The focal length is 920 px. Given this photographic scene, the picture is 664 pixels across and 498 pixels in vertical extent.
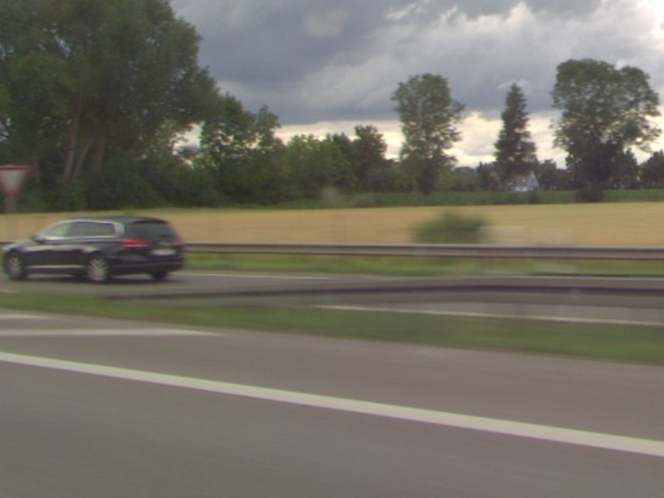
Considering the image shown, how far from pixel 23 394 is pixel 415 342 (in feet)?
13.2

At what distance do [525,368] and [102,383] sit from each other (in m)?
3.81

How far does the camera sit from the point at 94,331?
12.8 m

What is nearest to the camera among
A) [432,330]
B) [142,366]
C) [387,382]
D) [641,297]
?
[387,382]

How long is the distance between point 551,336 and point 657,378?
2318mm

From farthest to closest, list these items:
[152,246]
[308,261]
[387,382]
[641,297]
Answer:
[308,261] > [152,246] > [641,297] > [387,382]

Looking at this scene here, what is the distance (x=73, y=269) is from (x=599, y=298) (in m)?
15.3

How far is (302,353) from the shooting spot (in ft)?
33.3

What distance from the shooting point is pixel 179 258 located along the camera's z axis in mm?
21401

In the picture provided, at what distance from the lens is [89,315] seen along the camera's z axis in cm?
1474

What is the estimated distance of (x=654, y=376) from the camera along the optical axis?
26.2ft

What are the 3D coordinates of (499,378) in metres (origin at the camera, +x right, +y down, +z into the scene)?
(1.52, 1.13, 8.23)

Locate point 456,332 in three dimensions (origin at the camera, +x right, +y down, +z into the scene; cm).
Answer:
(146, 94, 1067)

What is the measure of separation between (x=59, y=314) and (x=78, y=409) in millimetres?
7701

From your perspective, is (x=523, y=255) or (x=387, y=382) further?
(x=523, y=255)

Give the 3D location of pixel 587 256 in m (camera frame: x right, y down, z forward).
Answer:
(5.74, 0.20, 20.19)

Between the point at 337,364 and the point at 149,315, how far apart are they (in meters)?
5.40

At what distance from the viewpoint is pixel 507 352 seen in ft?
31.8

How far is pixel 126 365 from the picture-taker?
9893 mm

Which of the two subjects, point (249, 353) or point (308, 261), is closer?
point (249, 353)

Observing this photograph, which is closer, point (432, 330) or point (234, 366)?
point (234, 366)

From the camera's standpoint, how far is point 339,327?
11.7 m

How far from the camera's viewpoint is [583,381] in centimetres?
784
